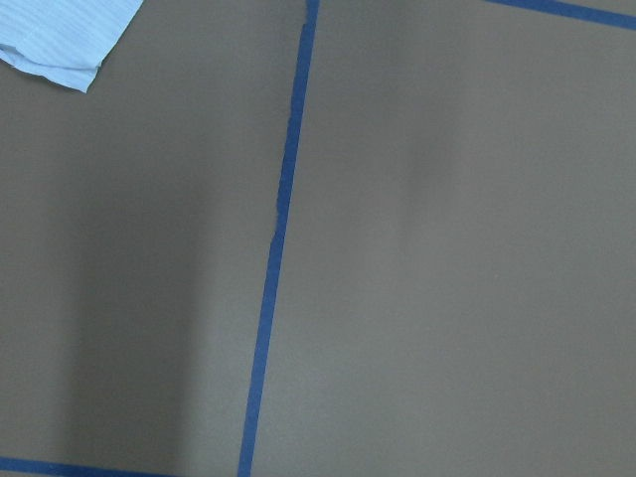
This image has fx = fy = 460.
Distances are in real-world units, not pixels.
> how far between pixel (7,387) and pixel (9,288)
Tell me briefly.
Somewhere around 7.2 centimetres.
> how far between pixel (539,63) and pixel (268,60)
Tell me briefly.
Somewhere around 20.3 centimetres.
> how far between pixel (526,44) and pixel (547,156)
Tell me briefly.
Somewhere around 8.6 centimetres.
